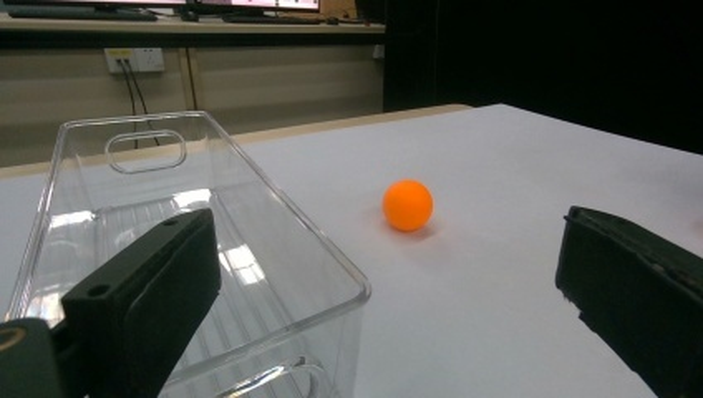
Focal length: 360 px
Q1. Does the orange ping-pong ball measure less than 8.6 cm from side to side? Return JSON.
A1. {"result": true}

